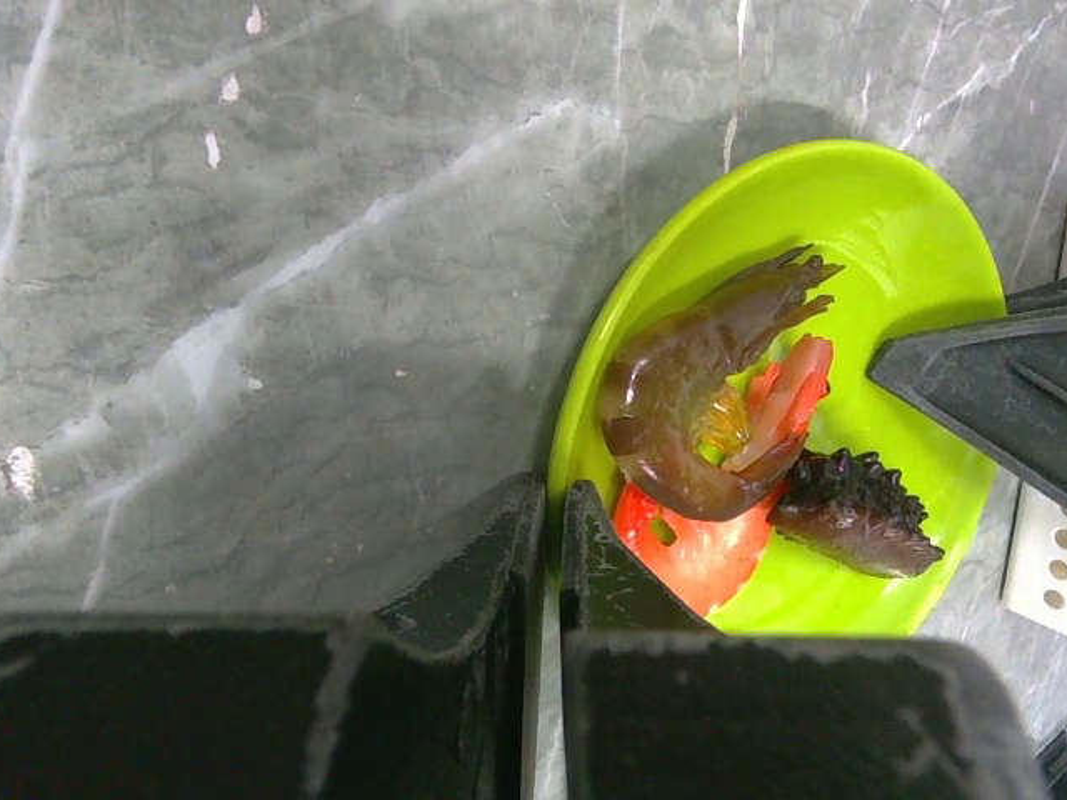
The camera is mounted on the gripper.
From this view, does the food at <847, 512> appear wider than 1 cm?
Yes.
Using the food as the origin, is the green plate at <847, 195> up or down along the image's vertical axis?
up
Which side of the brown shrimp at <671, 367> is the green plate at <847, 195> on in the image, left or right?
right
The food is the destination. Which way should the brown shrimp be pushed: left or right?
right
